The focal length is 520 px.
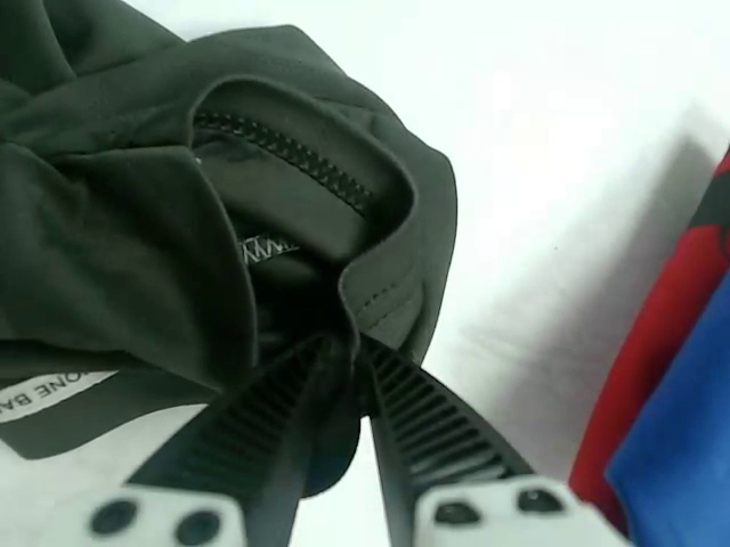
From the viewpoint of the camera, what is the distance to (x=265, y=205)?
0.456 feet

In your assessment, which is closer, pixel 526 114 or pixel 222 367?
pixel 222 367

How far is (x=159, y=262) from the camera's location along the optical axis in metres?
0.135

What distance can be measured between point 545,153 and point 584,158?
14mm

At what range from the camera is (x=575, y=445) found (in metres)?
0.164

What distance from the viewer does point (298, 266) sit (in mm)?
143

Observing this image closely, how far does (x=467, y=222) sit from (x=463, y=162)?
1.9cm

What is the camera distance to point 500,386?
161 millimetres

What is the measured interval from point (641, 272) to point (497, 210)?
5.4 cm

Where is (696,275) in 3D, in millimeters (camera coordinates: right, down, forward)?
(101, 2, 155)

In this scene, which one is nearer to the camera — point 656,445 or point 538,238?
point 656,445

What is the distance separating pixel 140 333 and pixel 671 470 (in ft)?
0.434

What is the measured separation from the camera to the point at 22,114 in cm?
13.4

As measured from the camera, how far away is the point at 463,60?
0.166 meters

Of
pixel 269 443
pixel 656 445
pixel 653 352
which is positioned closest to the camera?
pixel 269 443

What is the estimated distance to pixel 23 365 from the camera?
0.435ft

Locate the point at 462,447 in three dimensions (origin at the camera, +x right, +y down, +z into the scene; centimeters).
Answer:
(1.8, 3.1, 9.0)

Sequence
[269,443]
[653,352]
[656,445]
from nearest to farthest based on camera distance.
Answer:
1. [269,443]
2. [656,445]
3. [653,352]

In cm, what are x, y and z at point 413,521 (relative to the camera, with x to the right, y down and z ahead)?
(0.8, 3.6, 7.5)

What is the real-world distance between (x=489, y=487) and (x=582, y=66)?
147mm

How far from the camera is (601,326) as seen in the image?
168 mm

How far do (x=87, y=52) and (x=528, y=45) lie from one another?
133 millimetres

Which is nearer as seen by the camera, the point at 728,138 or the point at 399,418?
the point at 399,418
